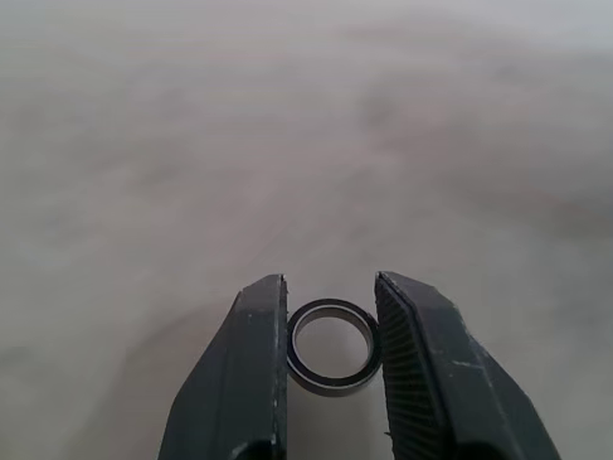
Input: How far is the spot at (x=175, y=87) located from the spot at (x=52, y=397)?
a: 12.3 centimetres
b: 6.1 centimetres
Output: a
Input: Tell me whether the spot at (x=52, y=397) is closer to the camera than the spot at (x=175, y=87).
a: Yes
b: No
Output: a
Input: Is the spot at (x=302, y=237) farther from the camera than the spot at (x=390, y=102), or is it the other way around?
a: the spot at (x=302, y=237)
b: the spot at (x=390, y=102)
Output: b
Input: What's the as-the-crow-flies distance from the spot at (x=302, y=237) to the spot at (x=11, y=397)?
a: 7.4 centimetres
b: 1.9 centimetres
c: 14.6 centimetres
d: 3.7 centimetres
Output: a
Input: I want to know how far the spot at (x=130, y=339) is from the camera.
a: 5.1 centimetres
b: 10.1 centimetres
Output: b
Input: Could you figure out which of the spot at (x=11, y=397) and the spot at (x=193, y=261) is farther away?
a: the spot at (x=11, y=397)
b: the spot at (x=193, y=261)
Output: b
